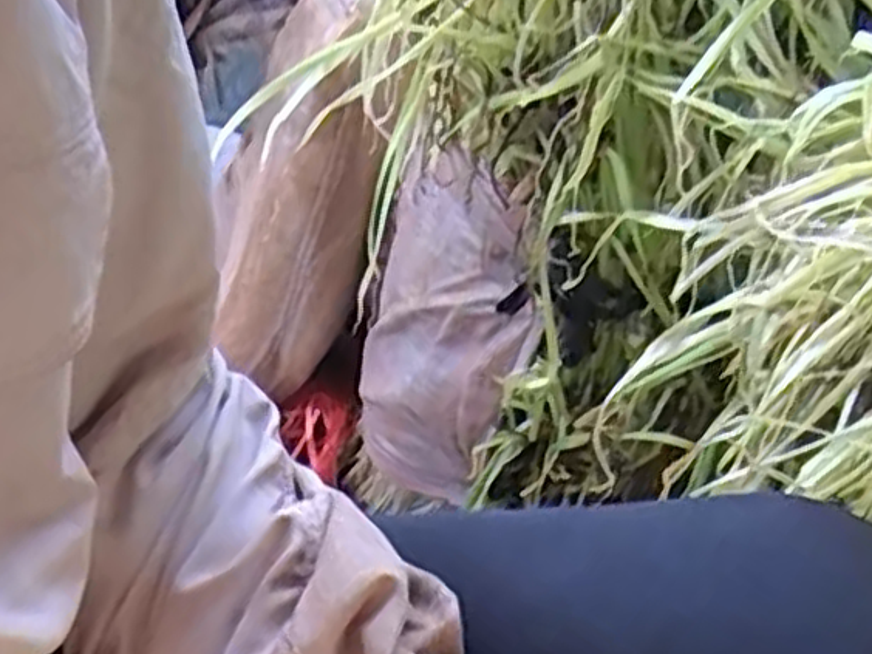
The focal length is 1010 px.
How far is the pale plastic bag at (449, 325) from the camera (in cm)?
80.4
